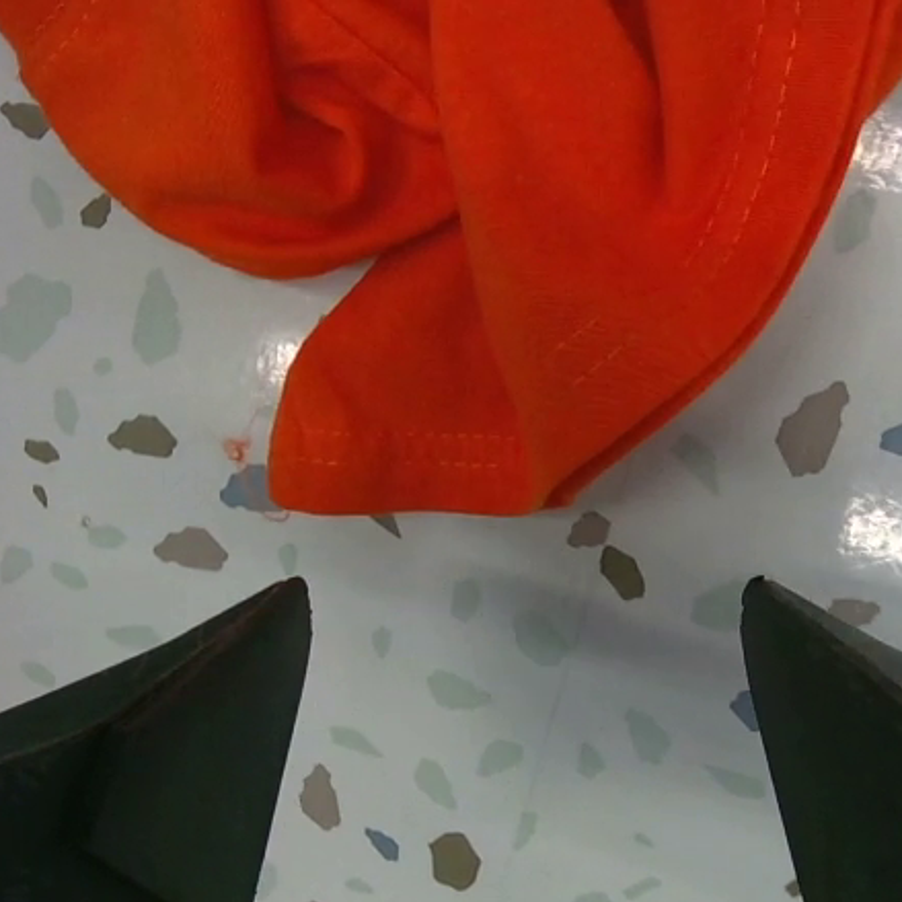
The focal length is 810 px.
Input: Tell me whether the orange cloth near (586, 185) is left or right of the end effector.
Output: Right, as far as I can tell.
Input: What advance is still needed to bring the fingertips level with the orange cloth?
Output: Approximately 4.5 cm.
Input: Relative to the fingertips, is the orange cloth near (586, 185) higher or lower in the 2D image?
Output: In the 2D image, the orange cloth near (586, 185) appears higher than the fingertips.
